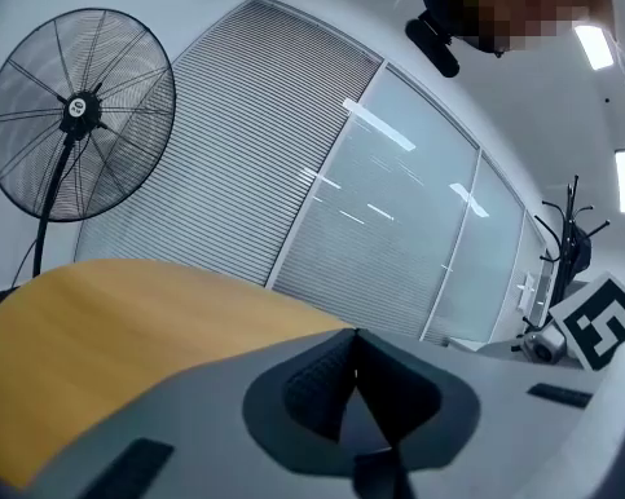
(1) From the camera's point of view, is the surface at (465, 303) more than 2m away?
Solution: No
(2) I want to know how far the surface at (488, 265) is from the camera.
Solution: About 1.30m
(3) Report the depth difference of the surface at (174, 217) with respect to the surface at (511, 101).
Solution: About -0.23m
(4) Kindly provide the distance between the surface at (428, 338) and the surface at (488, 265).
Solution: About 0.87m
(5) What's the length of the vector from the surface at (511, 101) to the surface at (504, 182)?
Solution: About 1.06m
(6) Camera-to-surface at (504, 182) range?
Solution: About 1.29m
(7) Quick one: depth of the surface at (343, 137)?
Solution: About 0.96m
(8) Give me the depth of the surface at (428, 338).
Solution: About 1.22m
